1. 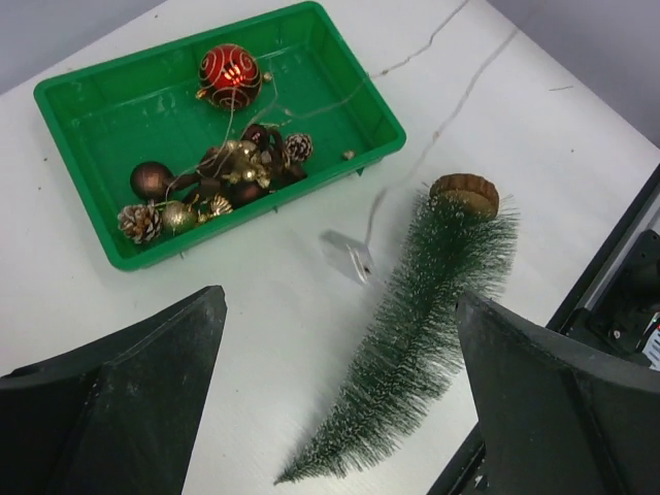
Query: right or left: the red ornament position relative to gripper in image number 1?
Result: left
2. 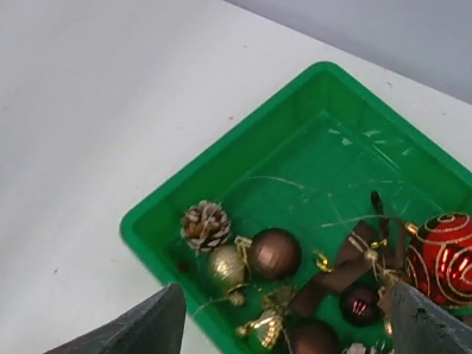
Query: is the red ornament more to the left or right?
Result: right
